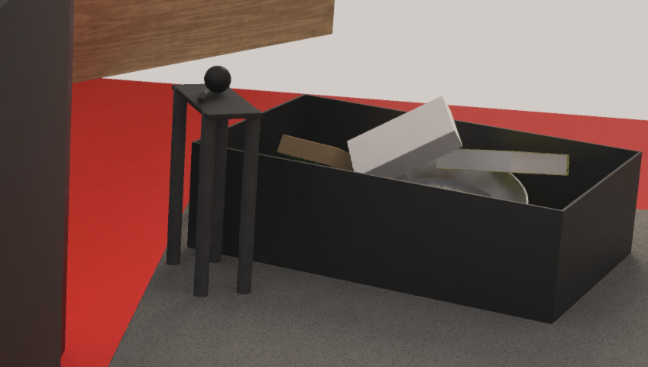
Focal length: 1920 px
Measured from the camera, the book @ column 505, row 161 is 9.6 ft away.
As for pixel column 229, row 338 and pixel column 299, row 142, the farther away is pixel column 299, row 142.
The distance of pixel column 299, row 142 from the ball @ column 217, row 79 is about 1.0 ft.
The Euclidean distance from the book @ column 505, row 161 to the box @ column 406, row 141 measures 0.5 ft.
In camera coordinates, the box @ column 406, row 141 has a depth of 9.7 ft.
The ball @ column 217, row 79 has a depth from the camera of 9.2 ft.
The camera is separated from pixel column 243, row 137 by 10.2 ft.
